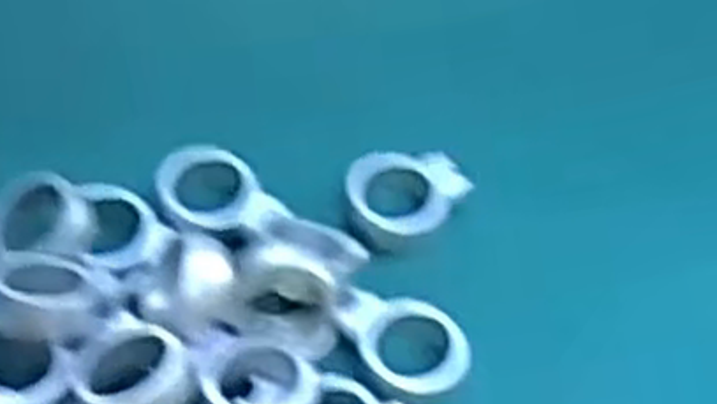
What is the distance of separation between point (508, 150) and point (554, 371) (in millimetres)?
111

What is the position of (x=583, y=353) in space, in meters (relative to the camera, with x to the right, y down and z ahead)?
(0.060, 0.040, 0.355)

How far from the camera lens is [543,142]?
0.445 meters

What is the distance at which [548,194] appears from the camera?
0.414m

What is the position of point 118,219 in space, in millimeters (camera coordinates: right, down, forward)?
(-60, 4, 331)

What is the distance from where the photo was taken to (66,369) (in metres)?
0.291

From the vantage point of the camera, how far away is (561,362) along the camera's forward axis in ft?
1.155

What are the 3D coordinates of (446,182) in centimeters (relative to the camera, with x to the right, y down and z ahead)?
(2.3, -0.5, 35.5)

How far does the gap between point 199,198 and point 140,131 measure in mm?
125

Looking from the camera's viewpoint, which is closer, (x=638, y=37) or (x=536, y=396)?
(x=536, y=396)

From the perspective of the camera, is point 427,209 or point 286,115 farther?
point 286,115

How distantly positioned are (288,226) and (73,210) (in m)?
0.055

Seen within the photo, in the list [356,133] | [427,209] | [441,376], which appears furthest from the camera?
[356,133]

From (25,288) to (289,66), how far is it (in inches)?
8.43

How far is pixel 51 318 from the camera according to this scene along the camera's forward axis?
11.65 inches

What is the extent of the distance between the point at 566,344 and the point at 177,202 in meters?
0.110

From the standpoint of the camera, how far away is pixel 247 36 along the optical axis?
0.493 meters

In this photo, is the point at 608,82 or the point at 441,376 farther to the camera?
the point at 608,82

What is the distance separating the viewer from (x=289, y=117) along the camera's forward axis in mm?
478

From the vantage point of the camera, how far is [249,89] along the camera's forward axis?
0.486 metres

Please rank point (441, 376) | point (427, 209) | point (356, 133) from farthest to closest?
point (356, 133), point (427, 209), point (441, 376)

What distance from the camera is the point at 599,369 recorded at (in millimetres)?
352

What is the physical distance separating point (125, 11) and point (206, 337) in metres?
0.210
